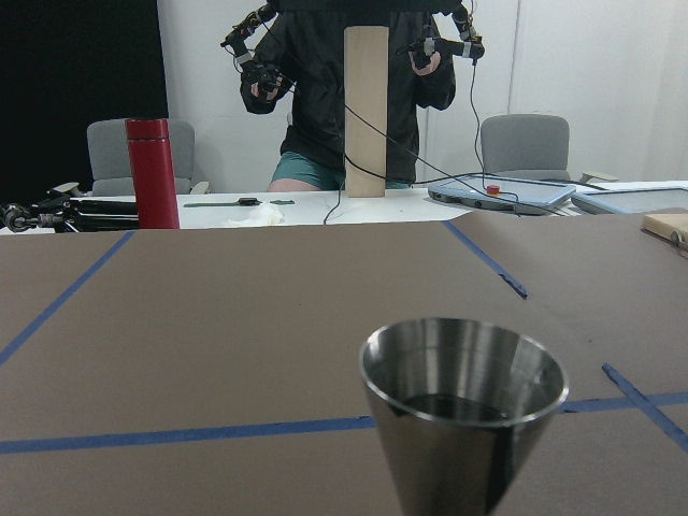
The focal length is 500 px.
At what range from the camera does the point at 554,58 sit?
250.2cm

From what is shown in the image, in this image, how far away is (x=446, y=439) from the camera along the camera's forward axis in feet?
0.337

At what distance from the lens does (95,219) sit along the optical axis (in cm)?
82.3

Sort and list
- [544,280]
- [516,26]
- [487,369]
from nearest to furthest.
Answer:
[487,369], [544,280], [516,26]

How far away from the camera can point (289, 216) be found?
3.583 ft

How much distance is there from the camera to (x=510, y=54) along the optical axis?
8.089 feet

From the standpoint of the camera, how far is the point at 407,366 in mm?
136

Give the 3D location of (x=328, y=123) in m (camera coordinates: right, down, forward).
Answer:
(-0.049, -0.414, 1.503)

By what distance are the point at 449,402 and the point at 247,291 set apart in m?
0.338

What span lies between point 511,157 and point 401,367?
7.499ft

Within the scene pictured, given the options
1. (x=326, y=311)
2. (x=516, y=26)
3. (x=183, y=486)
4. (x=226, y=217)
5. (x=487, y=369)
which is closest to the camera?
(x=487, y=369)

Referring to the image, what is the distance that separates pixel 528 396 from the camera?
0.124 metres

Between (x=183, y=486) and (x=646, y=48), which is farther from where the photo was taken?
(x=646, y=48)

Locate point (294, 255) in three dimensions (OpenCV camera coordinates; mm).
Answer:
(-55, -6, 547)

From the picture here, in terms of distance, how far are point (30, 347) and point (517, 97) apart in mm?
2607

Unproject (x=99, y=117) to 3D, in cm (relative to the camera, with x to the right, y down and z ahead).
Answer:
(-107.1, -62.5, 218.0)

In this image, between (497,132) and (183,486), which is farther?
(497,132)

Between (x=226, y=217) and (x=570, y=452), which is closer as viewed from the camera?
(x=570, y=452)

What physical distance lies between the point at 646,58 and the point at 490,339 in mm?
3056

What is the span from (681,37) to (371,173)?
7.399 ft

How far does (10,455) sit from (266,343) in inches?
6.44

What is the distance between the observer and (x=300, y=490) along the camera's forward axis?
0.771 feet

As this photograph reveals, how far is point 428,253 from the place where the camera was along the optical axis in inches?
21.69
